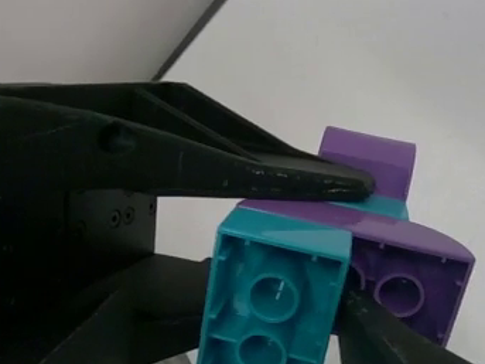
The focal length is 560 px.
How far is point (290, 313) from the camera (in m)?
0.137
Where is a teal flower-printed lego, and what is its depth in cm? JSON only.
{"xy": [280, 268], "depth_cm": 13.9}
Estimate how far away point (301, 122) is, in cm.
55.0
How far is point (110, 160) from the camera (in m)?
0.141
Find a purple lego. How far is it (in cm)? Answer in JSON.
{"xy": [383, 157], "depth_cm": 18.2}
